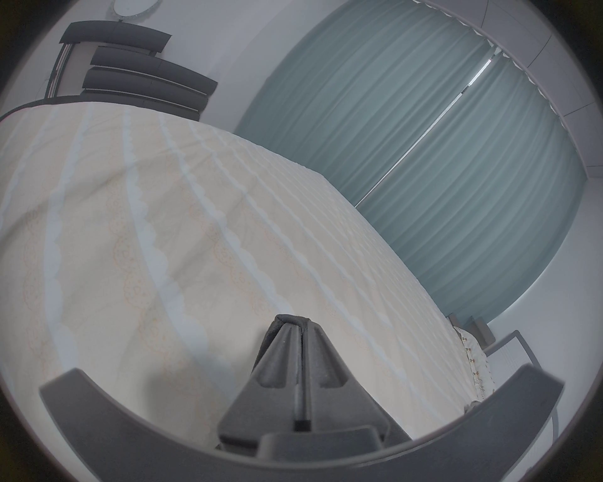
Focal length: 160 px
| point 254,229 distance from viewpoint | 8 in. |
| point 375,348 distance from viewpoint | 7 in. |
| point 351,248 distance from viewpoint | 15 in. |
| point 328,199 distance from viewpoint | 24 in. |
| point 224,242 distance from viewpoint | 6 in. |
